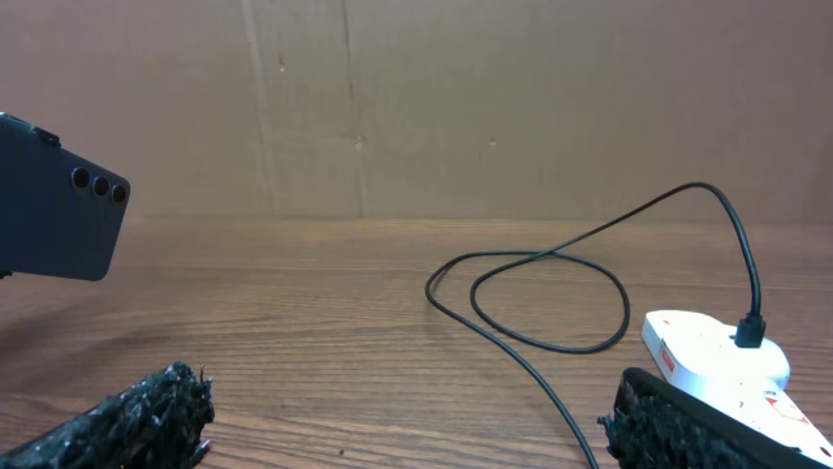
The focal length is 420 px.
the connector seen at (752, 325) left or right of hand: right
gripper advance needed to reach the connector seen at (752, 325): 171 millimetres
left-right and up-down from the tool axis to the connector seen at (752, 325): right by 238 millimetres, down by 110 millimetres
